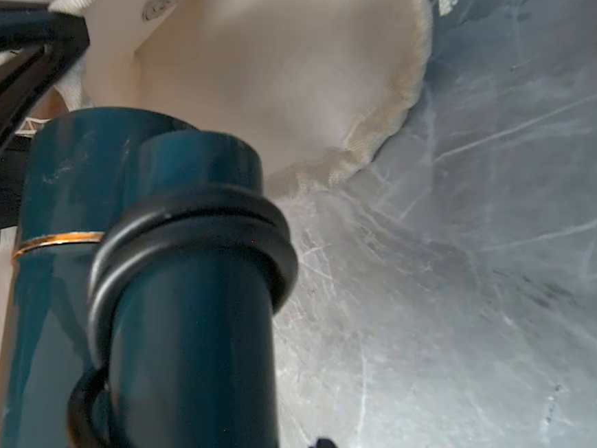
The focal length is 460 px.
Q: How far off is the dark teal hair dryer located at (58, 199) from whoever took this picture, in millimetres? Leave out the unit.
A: 111
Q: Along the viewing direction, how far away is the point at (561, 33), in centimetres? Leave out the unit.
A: 18
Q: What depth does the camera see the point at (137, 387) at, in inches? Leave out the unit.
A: 3
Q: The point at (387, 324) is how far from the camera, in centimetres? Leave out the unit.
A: 22
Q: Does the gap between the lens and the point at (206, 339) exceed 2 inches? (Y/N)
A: Y
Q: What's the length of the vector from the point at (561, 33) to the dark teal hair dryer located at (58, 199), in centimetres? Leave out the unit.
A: 18
